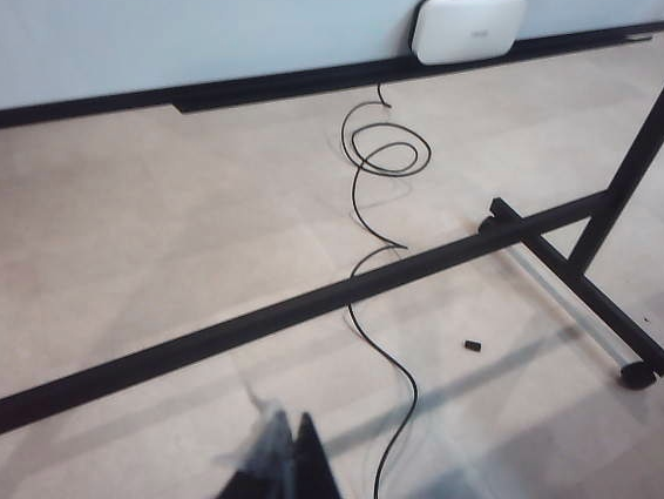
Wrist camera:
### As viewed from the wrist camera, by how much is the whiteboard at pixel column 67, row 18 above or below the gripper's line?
up 1.8cm

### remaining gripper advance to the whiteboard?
34.3cm

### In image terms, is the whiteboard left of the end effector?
yes

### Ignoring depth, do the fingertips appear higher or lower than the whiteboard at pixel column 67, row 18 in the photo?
lower

